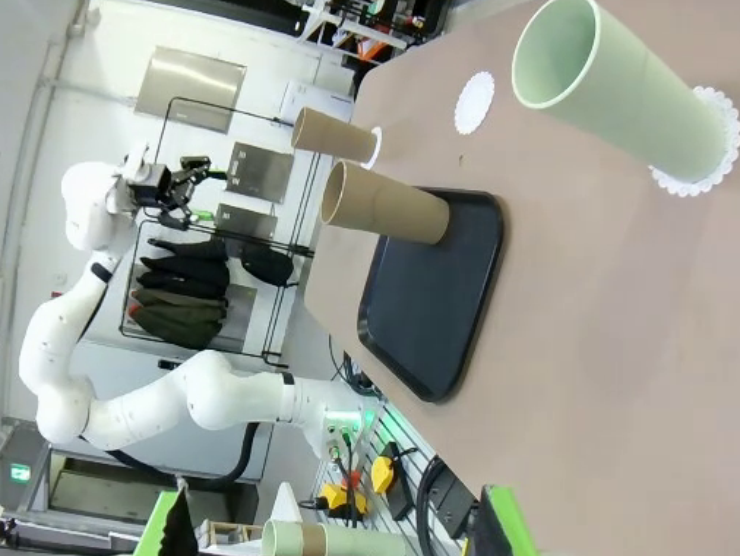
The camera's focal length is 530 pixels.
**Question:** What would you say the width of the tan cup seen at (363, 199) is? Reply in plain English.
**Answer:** From the image, the width of the tan cup seen at (363, 199) is estimated at 72 millimeters.

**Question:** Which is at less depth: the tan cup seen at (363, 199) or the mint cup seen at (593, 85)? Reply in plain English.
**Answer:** Comparing how far the tan cup seen at (363, 199) and the mint cup seen at (593, 85) are from the camera, the nearer is the mint cup.

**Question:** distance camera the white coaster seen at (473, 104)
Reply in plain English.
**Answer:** From the lens, the white coaster seen at (473, 104) is about 656 millimeters away.

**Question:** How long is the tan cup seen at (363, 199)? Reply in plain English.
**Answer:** The longest side of the tan cup seen at (363, 199) is approximately 166 millimeters.

